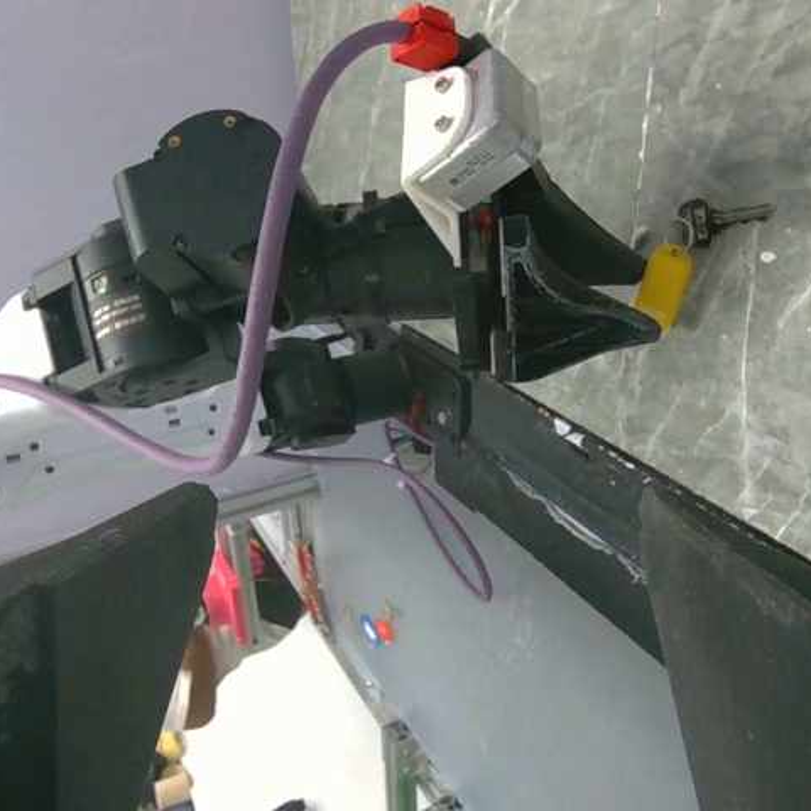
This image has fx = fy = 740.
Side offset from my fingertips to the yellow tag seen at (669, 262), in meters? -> Roughly 0.115 meters to the right for the yellow tag seen at (669, 262).
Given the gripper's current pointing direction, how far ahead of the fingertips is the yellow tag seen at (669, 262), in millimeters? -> Approximately 212 millimeters.
